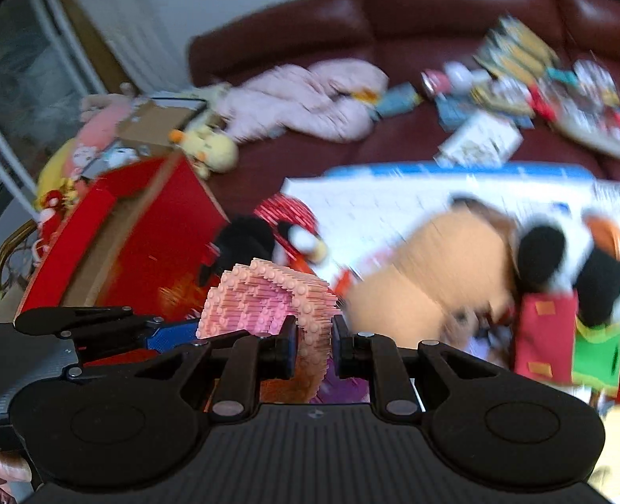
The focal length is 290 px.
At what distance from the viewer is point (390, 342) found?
93mm

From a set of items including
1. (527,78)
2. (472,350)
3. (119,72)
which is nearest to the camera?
(472,350)

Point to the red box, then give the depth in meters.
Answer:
(148, 240), 0.361 meters

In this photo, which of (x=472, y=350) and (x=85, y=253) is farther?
(x=85, y=253)

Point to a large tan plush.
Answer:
[419, 280]

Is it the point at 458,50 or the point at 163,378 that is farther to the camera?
the point at 458,50

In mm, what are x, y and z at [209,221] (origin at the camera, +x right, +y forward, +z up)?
(-172, 489, 51)

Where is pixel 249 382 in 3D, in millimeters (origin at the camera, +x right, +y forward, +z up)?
(-15, 66, -31)

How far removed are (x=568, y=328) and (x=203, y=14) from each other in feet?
5.748

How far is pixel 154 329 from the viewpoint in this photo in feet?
0.542

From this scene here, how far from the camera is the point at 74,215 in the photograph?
44.5cm

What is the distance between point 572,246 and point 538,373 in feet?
0.364

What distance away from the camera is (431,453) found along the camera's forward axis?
1.63 inches

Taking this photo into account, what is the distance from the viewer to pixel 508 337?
0.848ft

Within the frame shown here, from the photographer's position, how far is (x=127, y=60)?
1.138 meters

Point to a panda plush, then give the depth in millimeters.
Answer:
(546, 252), 197 millimeters

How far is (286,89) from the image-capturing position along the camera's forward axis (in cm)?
90.2

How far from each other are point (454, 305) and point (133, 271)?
372mm

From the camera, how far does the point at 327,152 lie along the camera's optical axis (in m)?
0.758

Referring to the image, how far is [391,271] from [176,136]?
2.583 ft
